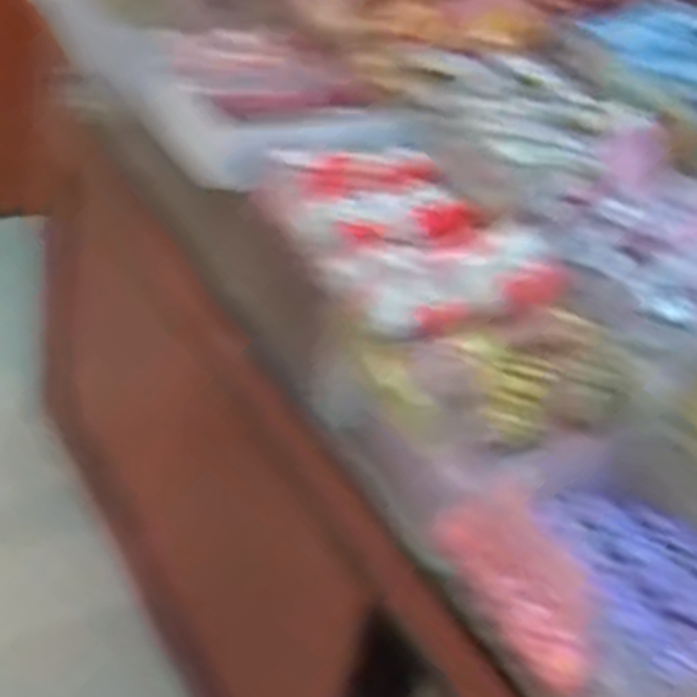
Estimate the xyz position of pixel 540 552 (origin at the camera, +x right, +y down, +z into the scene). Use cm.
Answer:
(17.0, 18.5, 114.2)

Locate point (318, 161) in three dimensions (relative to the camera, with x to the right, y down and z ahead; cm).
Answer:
(-3.7, -21.4, 145.4)

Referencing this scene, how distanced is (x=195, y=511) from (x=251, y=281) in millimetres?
319

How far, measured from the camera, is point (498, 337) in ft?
4.36

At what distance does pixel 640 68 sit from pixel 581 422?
0.49 m

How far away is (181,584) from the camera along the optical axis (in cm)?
176.3

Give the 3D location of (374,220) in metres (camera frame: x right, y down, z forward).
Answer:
(0.027, -0.143, 1.429)

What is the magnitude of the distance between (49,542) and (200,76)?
37.15 inches

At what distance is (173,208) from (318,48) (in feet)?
0.94

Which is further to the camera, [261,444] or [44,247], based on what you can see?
[44,247]

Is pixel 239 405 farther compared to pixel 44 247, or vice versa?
pixel 44 247

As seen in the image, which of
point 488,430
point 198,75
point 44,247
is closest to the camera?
point 488,430

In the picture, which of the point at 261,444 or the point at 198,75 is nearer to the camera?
the point at 261,444

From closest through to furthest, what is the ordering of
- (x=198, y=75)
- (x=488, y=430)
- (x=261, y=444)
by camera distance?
(x=488, y=430) < (x=261, y=444) < (x=198, y=75)

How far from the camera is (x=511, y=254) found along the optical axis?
1.34 meters

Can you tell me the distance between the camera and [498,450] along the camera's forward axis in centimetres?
129.2

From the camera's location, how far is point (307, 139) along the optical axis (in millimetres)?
1544

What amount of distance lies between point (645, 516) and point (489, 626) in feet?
0.73

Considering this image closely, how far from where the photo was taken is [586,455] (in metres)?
1.27

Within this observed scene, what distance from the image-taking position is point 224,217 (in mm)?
1633

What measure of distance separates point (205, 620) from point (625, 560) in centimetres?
73.1

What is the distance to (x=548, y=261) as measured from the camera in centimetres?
135.3

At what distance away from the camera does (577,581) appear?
44.59 inches
